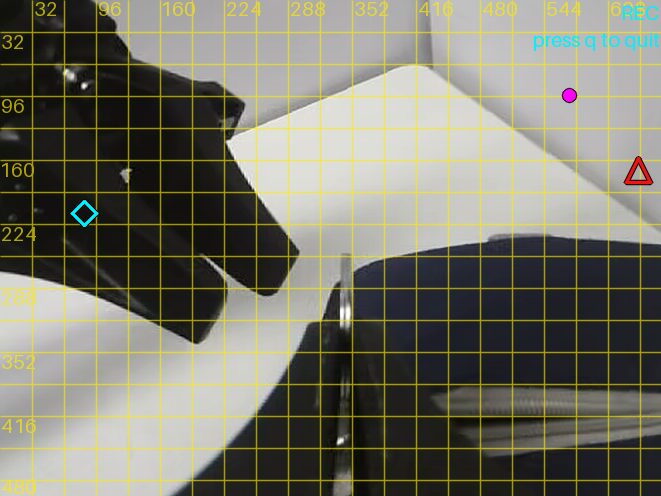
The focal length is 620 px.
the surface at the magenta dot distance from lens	52.7 cm.
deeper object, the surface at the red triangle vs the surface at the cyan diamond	The surface at the red triangle.
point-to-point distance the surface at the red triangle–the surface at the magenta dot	9.1 cm.
